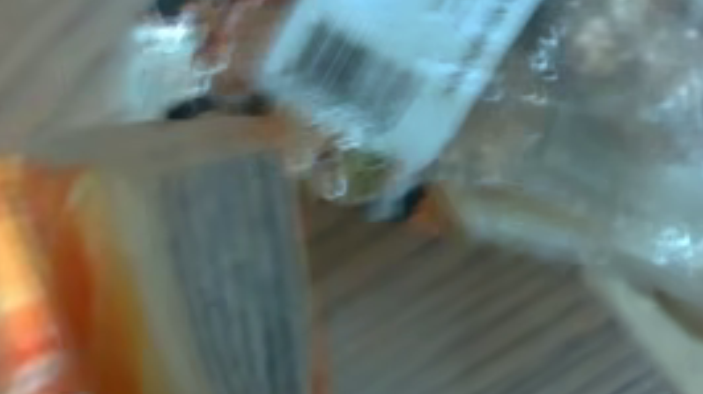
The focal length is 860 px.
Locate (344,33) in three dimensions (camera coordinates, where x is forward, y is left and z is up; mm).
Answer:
(166, 2, 31)

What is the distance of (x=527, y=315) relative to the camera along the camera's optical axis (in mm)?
208

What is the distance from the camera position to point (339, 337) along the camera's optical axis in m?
0.209

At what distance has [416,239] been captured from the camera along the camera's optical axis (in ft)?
0.668

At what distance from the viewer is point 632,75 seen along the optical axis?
174 millimetres

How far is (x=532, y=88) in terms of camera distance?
174 mm

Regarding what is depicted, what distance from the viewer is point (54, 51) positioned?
7.57 inches

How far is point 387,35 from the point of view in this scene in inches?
6.55

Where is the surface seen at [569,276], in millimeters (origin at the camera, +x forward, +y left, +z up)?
(206, -49, -18)

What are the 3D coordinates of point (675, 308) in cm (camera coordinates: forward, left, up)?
(19.0, -6.6, -2.3)

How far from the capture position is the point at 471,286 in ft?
0.677

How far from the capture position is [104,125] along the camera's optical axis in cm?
19.6
